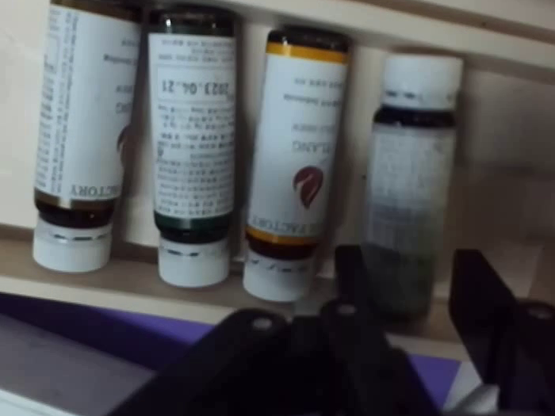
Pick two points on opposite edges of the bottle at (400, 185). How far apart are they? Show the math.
Actual size ≈ 2.4 cm
Edges: (366, 181), (449, 192)
Apparent size = √((449 − 366)² + (192 − 181)²) = 84 px
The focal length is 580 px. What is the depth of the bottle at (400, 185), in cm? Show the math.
Depth = focal length × actual size ÷ apparent size = 580 × 2.4 ÷ 84 = 16.6 cm
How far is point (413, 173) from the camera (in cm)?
16.1
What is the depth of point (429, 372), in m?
0.217
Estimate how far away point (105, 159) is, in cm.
16.3
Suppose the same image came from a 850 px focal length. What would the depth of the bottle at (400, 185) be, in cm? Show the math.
Depth = focal length × actual size ÷ apparent size = 850 × 2.4 ÷ 84 = 24.3 cm
